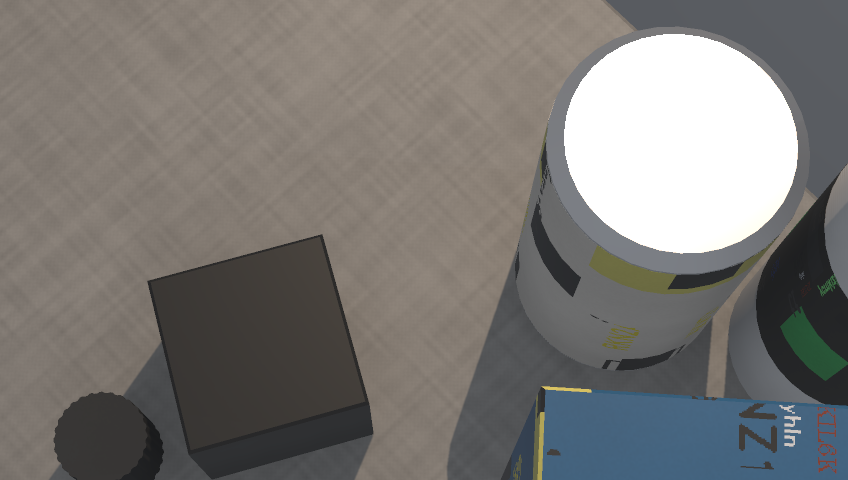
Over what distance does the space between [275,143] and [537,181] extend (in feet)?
0.42

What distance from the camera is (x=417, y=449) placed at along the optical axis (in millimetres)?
463

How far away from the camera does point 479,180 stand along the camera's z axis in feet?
1.61

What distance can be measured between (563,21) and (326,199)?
10.3 cm

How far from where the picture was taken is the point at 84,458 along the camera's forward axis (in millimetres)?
431

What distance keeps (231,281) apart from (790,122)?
0.16m

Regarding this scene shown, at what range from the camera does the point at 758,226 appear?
0.36m

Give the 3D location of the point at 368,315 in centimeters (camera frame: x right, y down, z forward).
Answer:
(-1.8, 2.4, 47.6)

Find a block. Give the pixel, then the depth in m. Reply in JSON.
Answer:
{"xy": [260, 357], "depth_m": 0.418}

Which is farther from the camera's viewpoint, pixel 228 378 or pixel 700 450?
pixel 228 378

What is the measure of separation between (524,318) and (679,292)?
0.11 m

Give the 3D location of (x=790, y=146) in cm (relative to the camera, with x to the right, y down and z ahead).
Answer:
(9.1, -2.3, 36.4)

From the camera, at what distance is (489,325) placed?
1.559 feet

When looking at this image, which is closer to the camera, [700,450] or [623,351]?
[700,450]

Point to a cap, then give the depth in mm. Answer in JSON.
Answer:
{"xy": [107, 440], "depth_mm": 432}

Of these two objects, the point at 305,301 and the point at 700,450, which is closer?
the point at 700,450

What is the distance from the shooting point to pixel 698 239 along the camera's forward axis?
0.36 m

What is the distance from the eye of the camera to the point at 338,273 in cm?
48.0

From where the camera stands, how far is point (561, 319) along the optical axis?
0.44 metres
